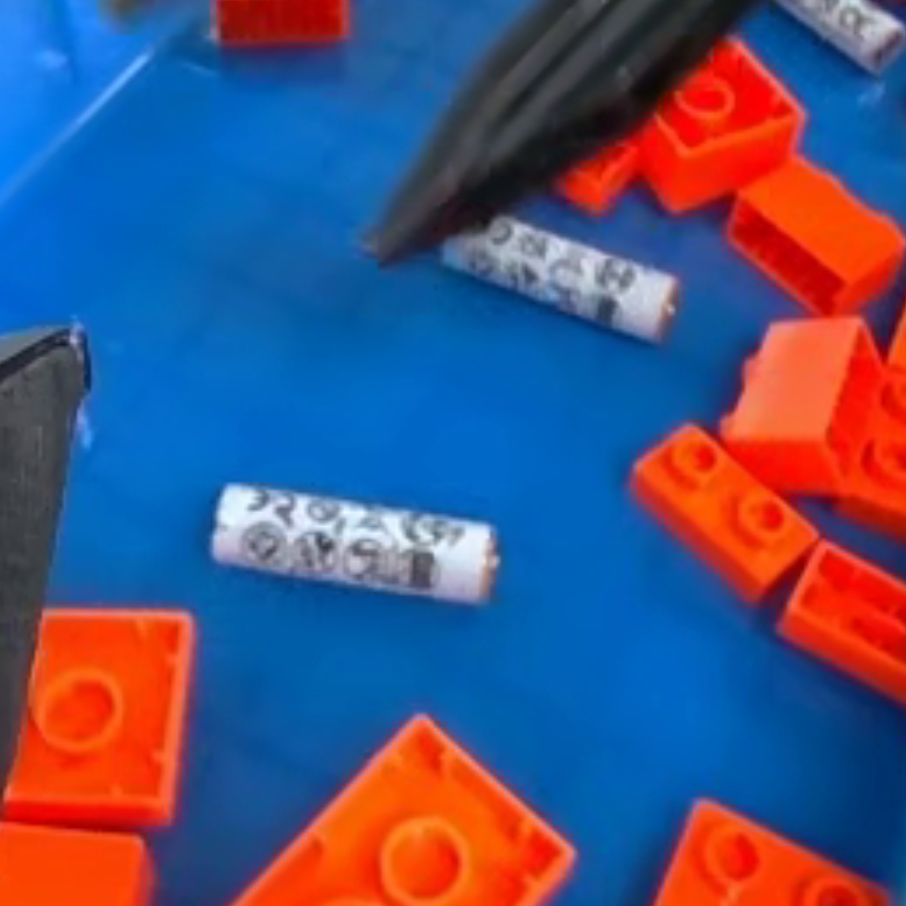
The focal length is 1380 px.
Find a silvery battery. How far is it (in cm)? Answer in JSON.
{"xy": [299, 536], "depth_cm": 22.9}
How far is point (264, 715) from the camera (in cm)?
21.8
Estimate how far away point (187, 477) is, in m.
0.25
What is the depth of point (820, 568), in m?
0.23
